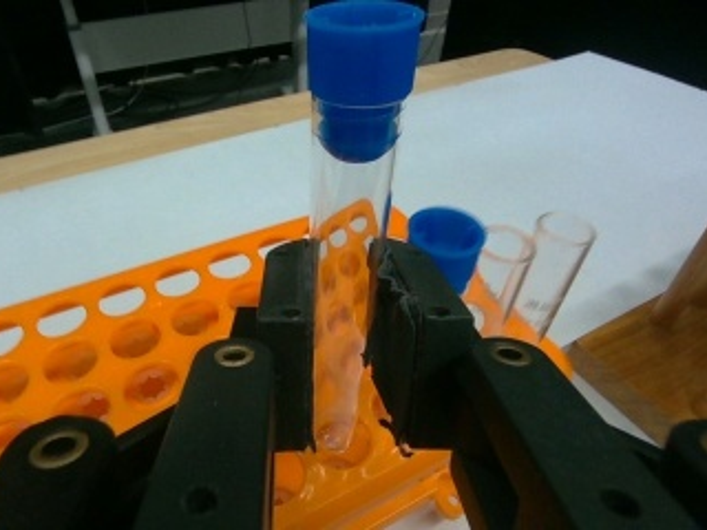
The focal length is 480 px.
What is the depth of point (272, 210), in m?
0.314
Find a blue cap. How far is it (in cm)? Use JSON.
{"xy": [361, 32], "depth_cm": 5.2}
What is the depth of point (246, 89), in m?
2.029
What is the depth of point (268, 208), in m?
0.317
